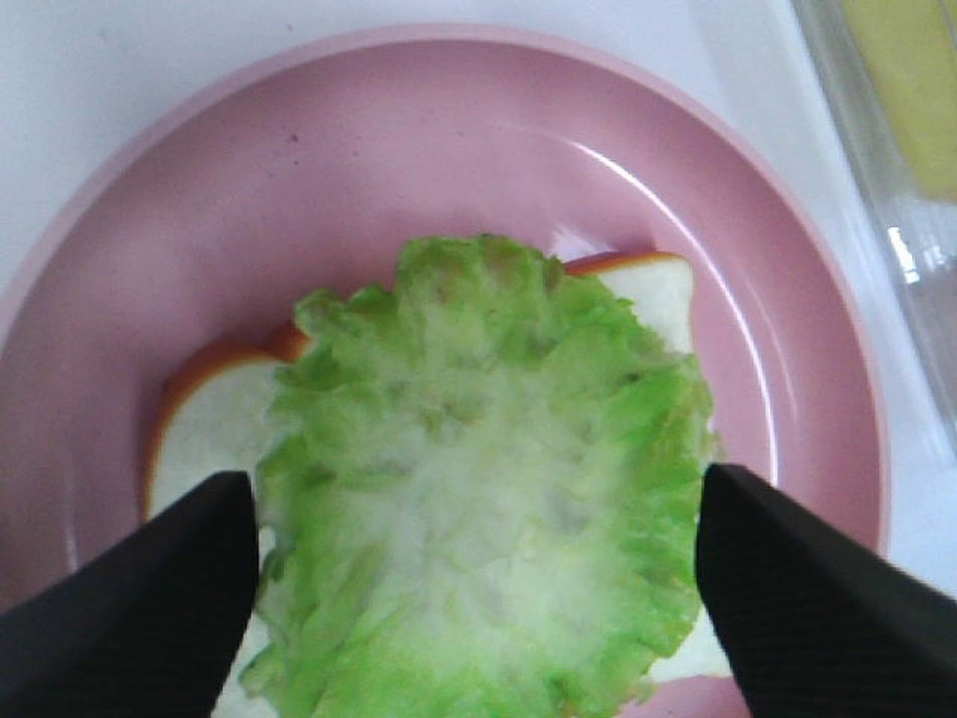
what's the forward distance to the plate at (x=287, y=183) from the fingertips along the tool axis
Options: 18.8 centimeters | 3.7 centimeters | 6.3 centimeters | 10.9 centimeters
6.3 centimeters
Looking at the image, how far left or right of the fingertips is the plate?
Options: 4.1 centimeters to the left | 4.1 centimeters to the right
4.1 centimeters to the left
